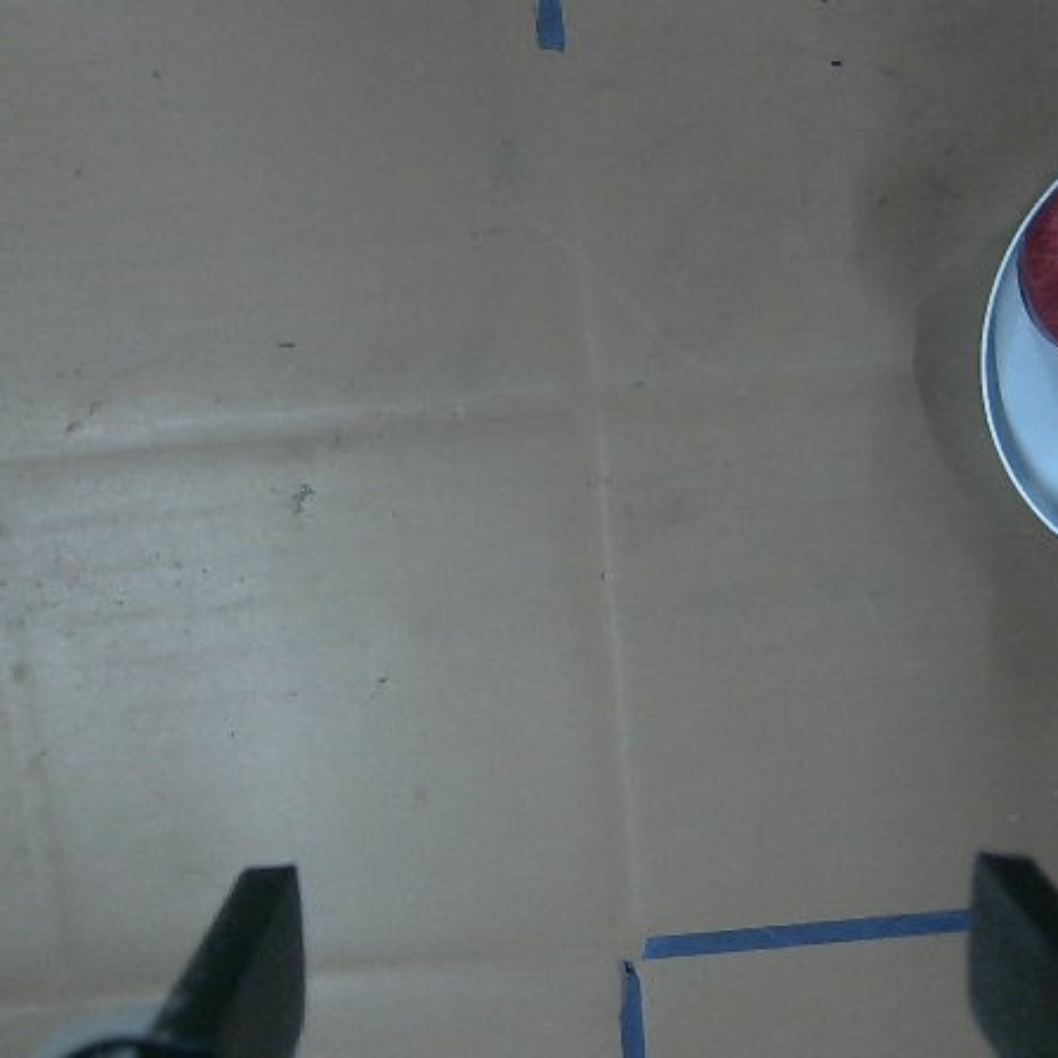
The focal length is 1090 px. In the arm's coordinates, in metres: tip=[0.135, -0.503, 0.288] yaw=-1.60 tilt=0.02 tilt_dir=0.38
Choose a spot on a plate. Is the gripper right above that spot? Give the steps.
Plate: at (1054, 409)
Spot straight below the gripper: (585, 579)
Gap right in the picture ≈ 0.186 m
Gap up in the picture ≈ 0.066 m
Picture right, in the arm's axes = (cos(yaw), sin(yaw)) = (cos(-1.60), sin(-1.60)) = (-0.029, -1.000)
Picture up, in the arm's axes = (-sin(yaw), cos(yaw)) = (1.000, -0.029)
Move = gap right * picture right + gap up * picture up = 0.186 * (-0.029, -1.000) + 0.066 * (1.000, -0.029) = (0.061, -0.188) m
Goal = tip + move = (0.135, -0.503) + (0.061, -0.188) = (0.196, -0.691) m
Length of the move = sqrt(0.061^2 + (-0.188)^2) = 0.198 m
Lined up (within 0.02 m)? 0.198 >= 0.02, so no
